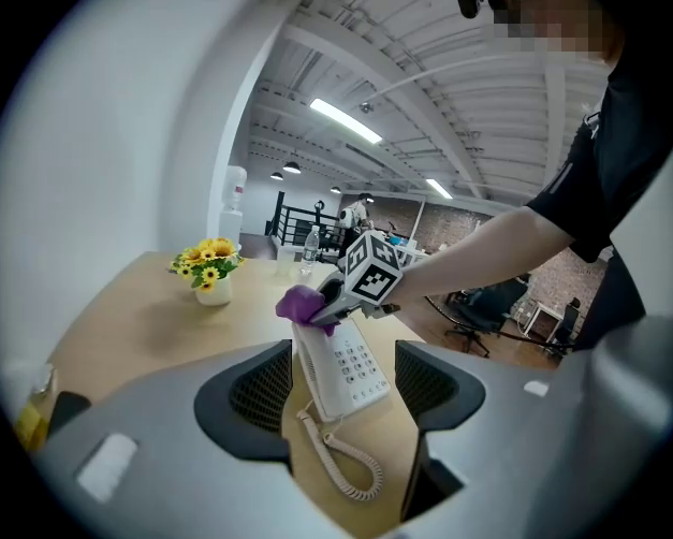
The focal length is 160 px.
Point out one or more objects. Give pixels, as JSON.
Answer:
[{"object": "telephone", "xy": [344, 366]}]

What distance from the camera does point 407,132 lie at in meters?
2.334

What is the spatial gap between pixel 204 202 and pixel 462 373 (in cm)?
120.8

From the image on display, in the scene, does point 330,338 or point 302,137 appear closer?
point 330,338

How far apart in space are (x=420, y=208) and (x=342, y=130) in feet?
11.125

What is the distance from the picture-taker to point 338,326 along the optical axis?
1.229ft

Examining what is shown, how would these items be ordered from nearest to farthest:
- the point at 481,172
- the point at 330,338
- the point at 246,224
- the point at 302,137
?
1. the point at 330,338
2. the point at 481,172
3. the point at 302,137
4. the point at 246,224

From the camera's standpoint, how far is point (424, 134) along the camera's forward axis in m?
2.190

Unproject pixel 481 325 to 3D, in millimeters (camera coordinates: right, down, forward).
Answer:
(1679, 668, 1442)

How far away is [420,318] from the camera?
7.329 ft

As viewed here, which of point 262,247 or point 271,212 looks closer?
point 262,247

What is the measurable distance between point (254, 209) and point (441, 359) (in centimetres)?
626.4

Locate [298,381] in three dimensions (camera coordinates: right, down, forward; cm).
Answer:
(-7.4, 21.8, 27.5)

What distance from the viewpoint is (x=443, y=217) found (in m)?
4.151

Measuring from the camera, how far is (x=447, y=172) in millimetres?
3148

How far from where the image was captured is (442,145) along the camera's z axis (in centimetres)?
188.3

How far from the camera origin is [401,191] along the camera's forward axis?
5.276 metres

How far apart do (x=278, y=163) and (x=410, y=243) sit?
5.206 m
